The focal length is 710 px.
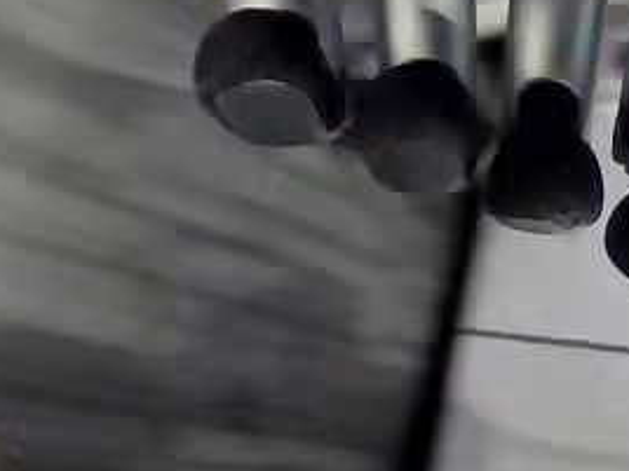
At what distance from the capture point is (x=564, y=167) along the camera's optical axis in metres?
0.12

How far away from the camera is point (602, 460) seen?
61.8cm

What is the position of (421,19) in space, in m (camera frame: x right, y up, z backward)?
(0.017, 0.035, -0.116)

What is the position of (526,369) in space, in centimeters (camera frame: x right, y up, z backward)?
(21.9, -14.1, -71.0)

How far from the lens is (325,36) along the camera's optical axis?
4.47 inches

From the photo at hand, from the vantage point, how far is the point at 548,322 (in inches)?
27.58

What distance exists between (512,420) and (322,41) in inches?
26.08

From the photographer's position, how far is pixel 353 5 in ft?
0.47

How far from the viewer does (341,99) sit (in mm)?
116

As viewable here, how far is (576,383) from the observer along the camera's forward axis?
2.176ft

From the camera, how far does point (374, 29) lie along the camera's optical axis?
0.15m

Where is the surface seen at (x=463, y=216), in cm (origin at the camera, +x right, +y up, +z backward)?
(18.0, 2.4, -85.2)

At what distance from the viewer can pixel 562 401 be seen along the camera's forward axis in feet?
2.20
